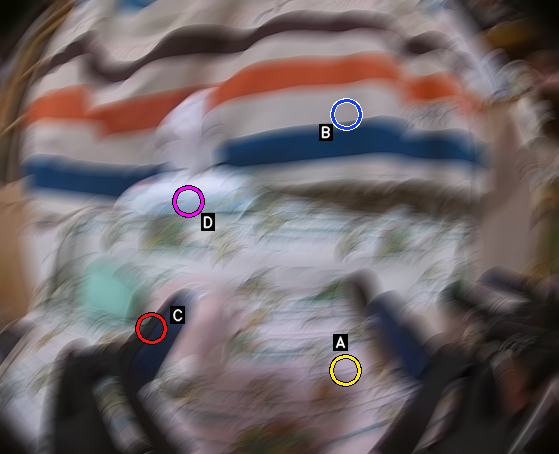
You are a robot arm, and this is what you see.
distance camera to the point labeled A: 8.2 inches
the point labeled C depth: 2.8 inches
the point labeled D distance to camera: 11.3 inches
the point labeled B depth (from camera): 12.9 inches
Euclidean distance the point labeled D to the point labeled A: 12.0 inches
